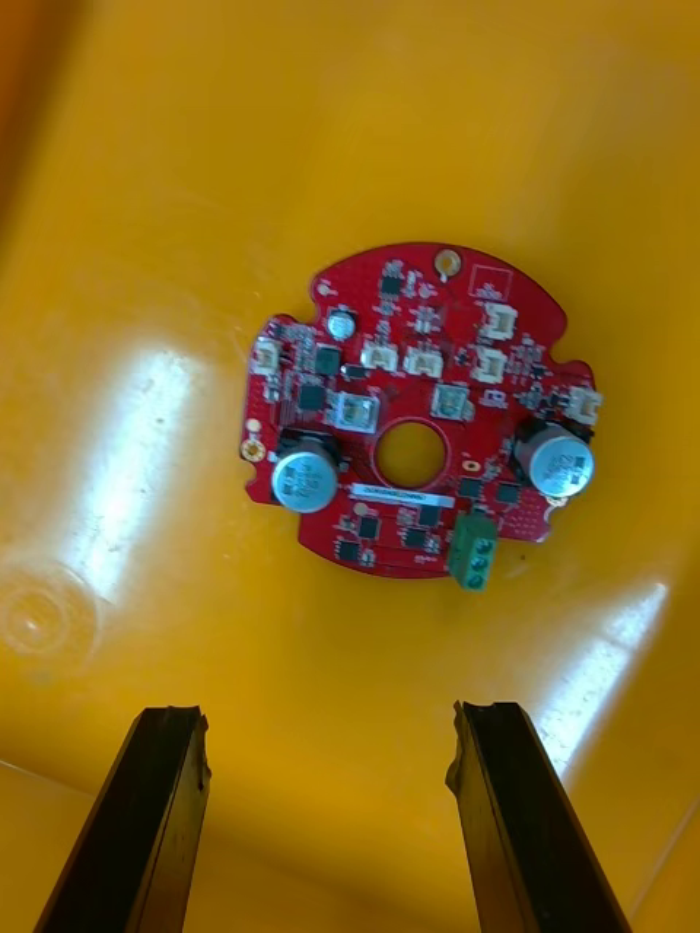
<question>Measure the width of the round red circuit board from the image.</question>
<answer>0.089 meters</answer>
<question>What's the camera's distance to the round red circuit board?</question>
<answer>0.150 meters</answer>
